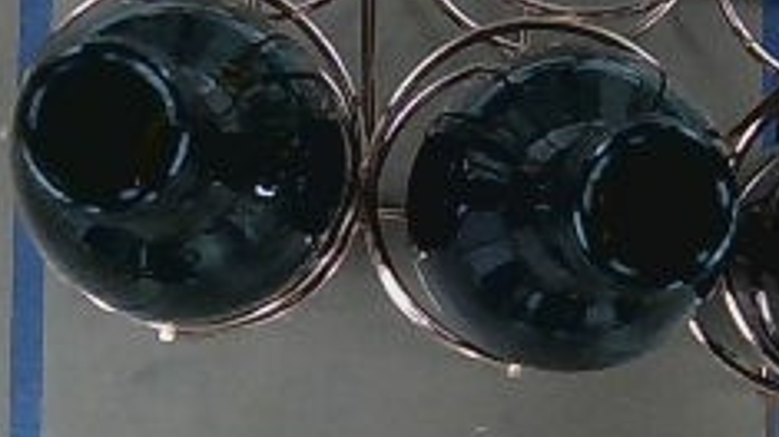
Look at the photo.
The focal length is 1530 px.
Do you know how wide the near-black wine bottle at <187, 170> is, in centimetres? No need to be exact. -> 7 centimetres
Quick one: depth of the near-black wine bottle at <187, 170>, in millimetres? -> 232 millimetres
